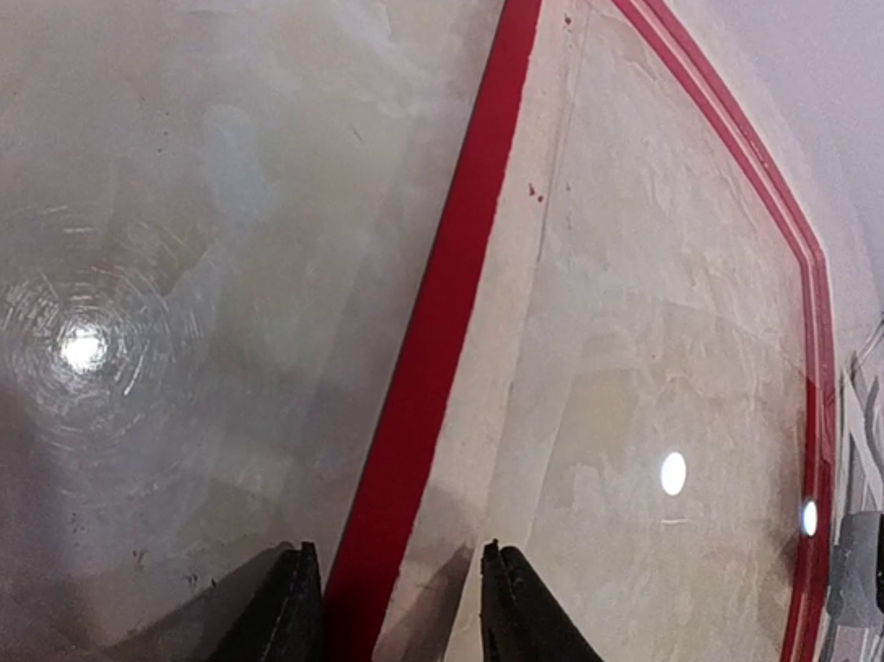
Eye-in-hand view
Prompt: I need to line up with the red rail near (472, 256). How far sideways?
Response: About 0.7 in right.

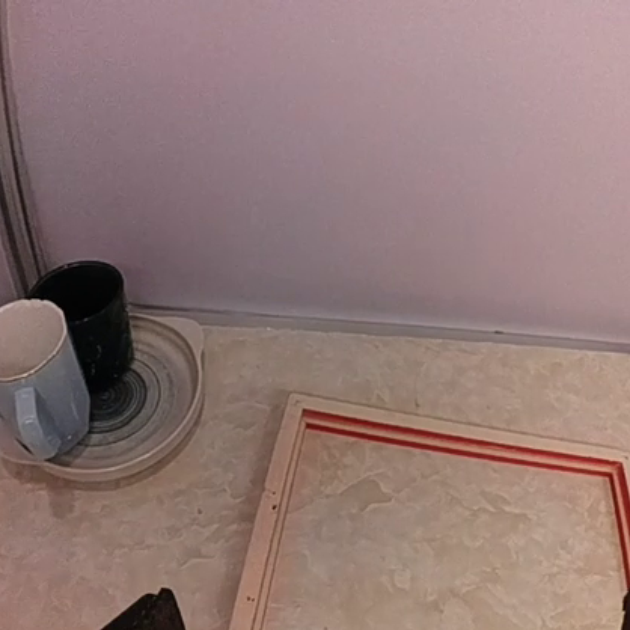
Prompt: I need to line up with the plate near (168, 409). How far sideways?
Response: About 7.7 in left.

